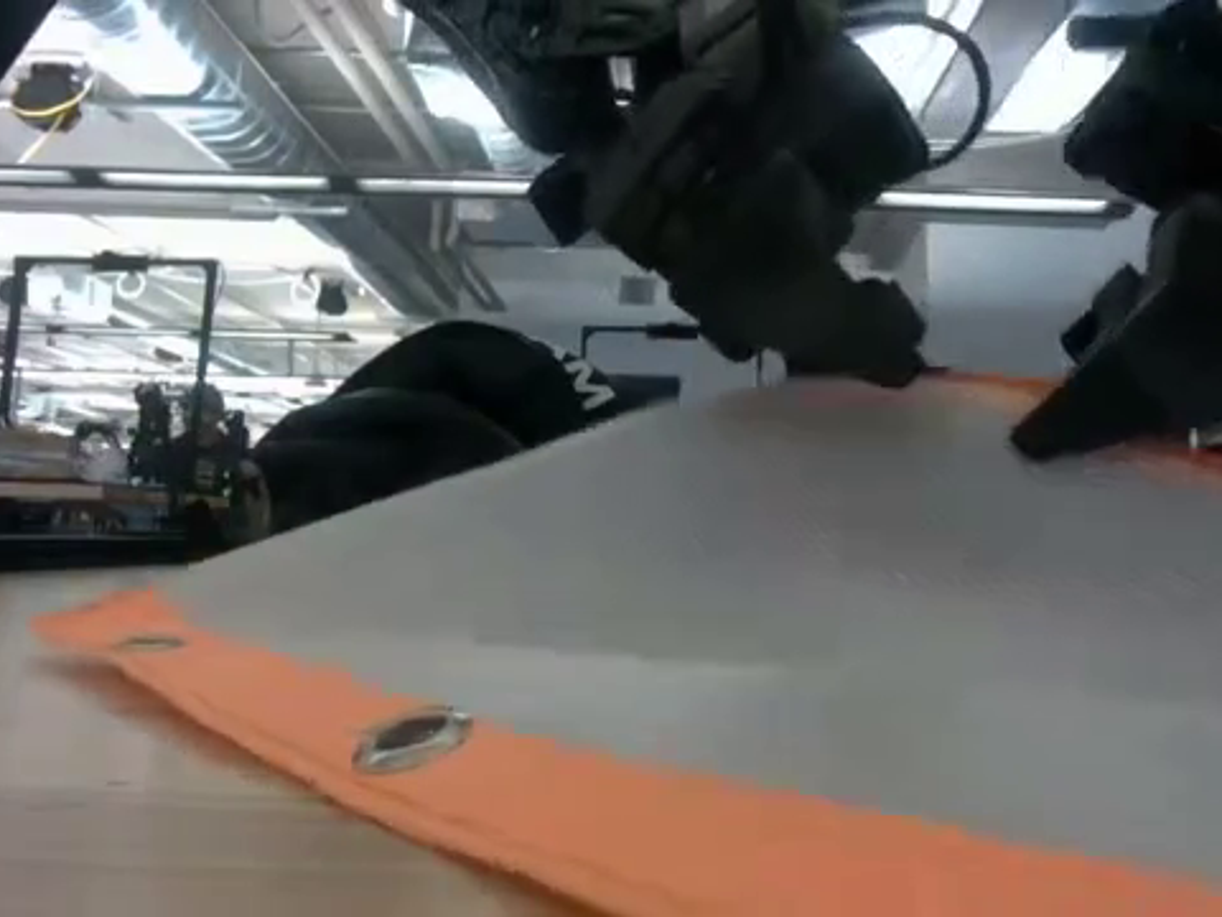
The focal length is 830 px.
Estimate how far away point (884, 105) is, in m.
0.300
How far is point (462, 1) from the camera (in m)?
0.355
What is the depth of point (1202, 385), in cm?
22.5
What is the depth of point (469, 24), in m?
0.354
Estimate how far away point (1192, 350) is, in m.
0.230
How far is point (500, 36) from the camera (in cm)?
35.1
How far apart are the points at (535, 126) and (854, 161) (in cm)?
15.4
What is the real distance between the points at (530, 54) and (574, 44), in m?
0.019
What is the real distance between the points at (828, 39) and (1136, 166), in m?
0.151
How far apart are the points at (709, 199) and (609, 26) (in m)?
0.133
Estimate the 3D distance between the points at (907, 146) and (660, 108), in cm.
12.2
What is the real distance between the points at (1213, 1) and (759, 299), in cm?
14.4
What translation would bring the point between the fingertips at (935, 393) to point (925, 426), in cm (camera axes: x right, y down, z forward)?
0.5, 1.0, 2.8
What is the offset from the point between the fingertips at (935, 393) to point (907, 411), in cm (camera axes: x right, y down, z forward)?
0.0, 0.4, 3.1
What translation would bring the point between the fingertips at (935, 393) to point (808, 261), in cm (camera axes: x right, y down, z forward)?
-4.2, -4.2, -0.4
